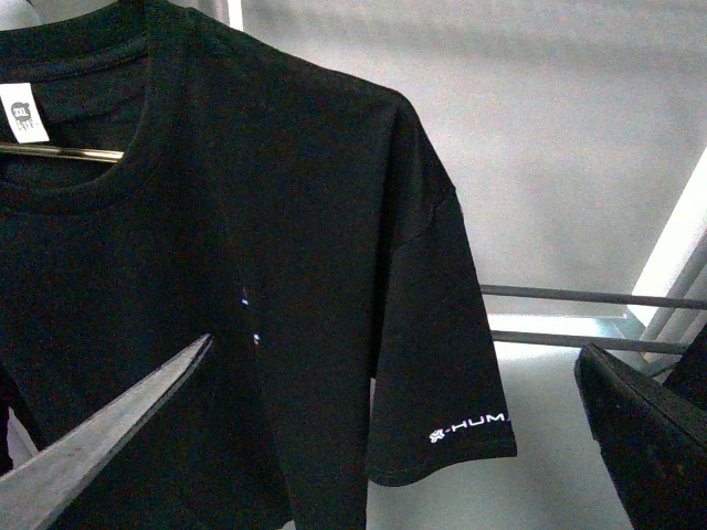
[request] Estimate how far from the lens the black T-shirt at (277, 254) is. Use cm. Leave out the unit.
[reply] 30.0
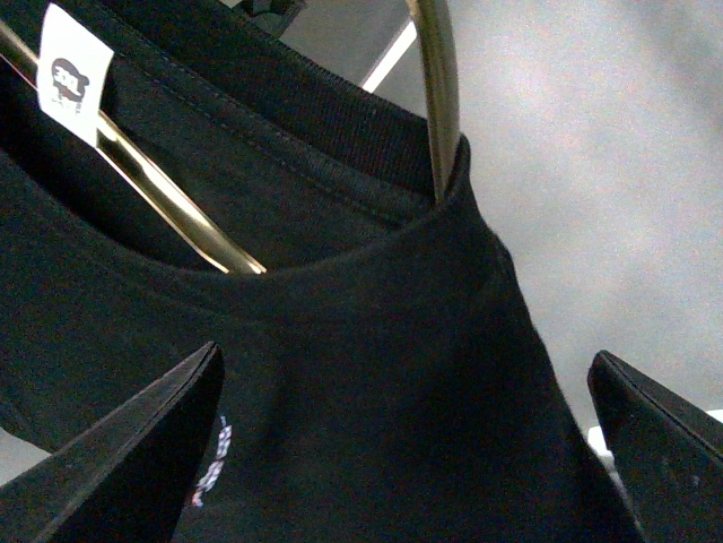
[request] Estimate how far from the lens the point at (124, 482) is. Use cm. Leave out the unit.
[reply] 6.6
